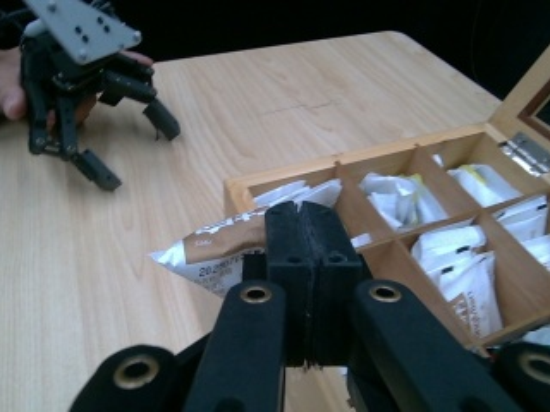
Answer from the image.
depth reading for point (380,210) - 0.256 meters.
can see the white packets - Yes.
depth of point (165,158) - 0.367 meters.
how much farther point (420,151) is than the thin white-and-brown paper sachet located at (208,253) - 0.164 meters.
